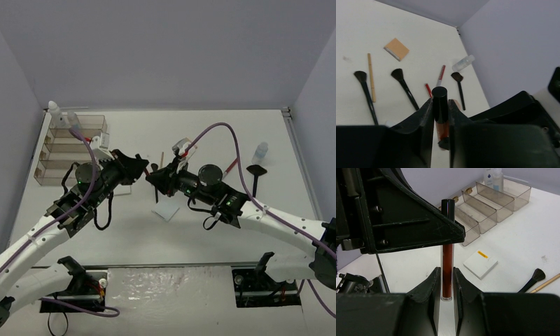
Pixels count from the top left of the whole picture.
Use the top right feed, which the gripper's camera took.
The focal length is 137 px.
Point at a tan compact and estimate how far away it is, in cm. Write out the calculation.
Location: (396, 49)
Opposite edges: (389, 42), (404, 56)
Size in the image = √((404 - 389)² + (56 - 42)²) = 21 px
Real size ≈ 6.8 cm
Distance from the camera = focal length · real size / size in the image = 137 · 6.8 / 21 = 44.4 cm
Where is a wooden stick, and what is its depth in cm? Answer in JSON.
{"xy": [371, 77], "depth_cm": 38.4}
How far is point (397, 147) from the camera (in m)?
0.045
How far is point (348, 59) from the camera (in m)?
0.364
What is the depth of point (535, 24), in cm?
63.6
